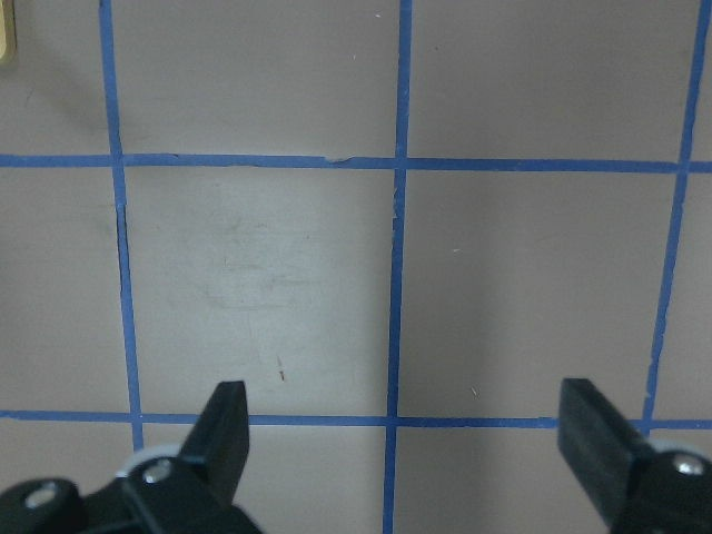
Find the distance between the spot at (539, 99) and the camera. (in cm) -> approx. 42.5 cm
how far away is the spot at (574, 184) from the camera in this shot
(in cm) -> approx. 43.9 cm
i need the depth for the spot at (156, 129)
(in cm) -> approx. 42.9 cm
